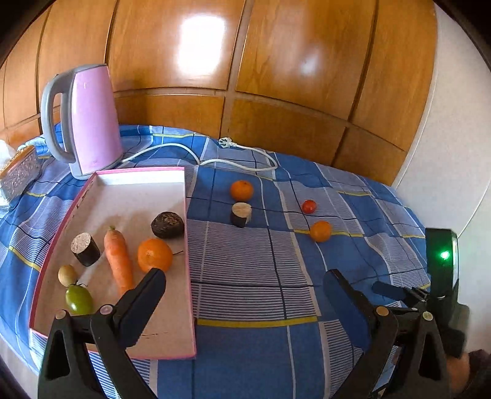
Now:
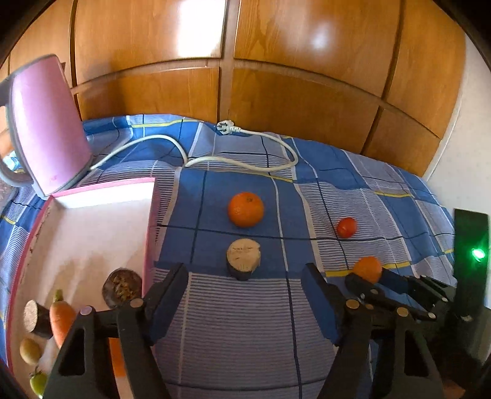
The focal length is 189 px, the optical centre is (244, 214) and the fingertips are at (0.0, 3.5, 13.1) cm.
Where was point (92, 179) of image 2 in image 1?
[129, 167]
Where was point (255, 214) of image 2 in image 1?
[248, 192]
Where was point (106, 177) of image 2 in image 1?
[141, 166]
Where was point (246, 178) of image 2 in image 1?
[241, 175]
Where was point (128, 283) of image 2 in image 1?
[173, 217]
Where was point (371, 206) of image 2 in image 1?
[331, 198]
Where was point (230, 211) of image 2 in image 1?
[231, 191]
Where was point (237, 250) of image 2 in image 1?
[238, 207]
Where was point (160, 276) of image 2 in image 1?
[188, 222]
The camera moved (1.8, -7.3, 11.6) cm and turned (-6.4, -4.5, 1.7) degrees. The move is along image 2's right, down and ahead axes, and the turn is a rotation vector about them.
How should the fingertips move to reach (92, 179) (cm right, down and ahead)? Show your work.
In image 1: (129, 167)
Lens distortion: too large to triangulate
Depth by eye: about 22.0 cm
Right of the camera: about -23.5 cm
Down from the camera: about -5.4 cm
Offset = (right, down, depth) - fingertips = (-23.5, -5.4, 22.0) - (0.0, 3.5, 13.1) = (-23.5, -8.9, 8.9) cm
If I closed now, would that point be between the fingertips? no
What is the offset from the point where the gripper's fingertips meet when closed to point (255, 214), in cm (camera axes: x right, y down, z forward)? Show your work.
In image 1: (248, 192)
Lens distortion: small
Without the rotation = (248, 192) rotated by (6.4, 4.5, -1.7) degrees = (262, 170)
Disparity in y = 170 - 214 = -44 px
Pixels from centre = 170 - 214 = -44 px
Depth = (focal length * move down - pixels from centre * move ahead) / disparity = (189 * (-7.3) - (-44) * 11.6) / (-44) = (-1379.7 - (-510.4)) / (-44) = -869.3 / (-44) = 19.8 cm
Right of the camera = (x - centre x) * depth / focal length = (255 - 244) * 19.8 / 189 = 1.2 cm
Down from the camera = (y - centre y) * depth / focal length = (214 - 214) * 19.8 / 189 = 0.0 cm
Offset = (right, down, depth) - fingertips = (1.2, 0.0, 19.8) - (0.0, 3.5, 13.1) = (1.2, -3.5, 6.7) cm
If I closed now, would that point be between the fingertips? no
